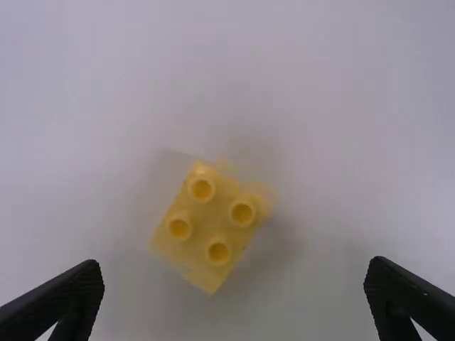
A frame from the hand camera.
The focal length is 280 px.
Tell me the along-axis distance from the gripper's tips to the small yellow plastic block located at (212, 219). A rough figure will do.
1 centimetre
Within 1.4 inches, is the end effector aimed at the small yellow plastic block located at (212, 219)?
Yep
